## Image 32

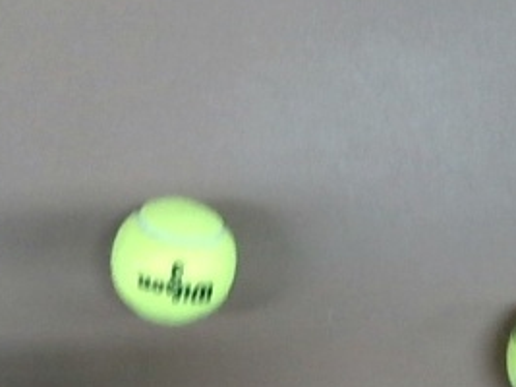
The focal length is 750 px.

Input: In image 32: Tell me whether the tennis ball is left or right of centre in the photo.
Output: Left
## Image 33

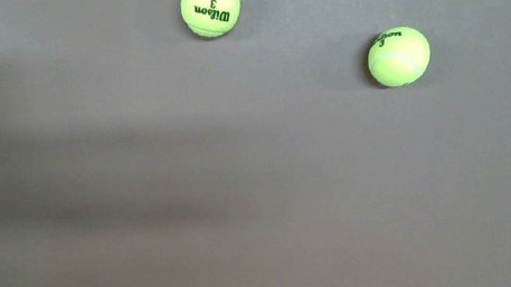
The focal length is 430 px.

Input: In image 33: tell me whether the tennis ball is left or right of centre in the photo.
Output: Right
